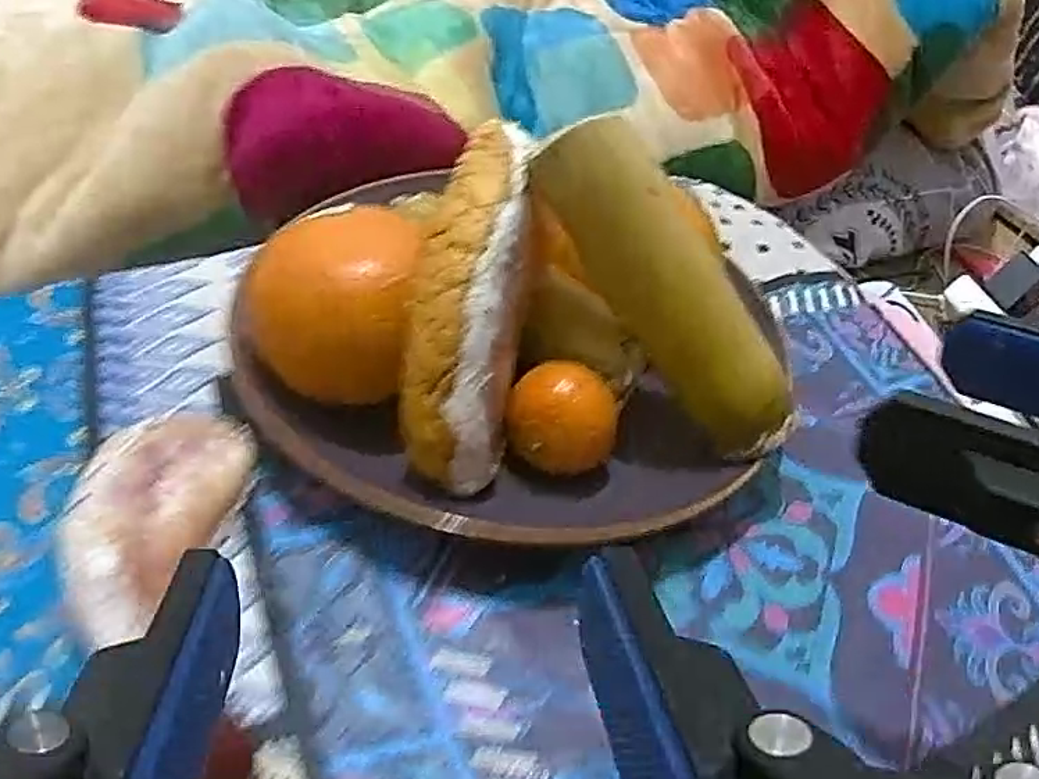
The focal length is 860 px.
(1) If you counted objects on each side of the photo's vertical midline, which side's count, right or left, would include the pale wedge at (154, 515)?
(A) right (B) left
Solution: B
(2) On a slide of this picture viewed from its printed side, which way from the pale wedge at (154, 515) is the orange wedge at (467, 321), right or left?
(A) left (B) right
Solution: B
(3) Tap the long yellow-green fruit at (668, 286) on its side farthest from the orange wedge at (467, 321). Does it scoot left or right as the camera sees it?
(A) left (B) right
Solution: A
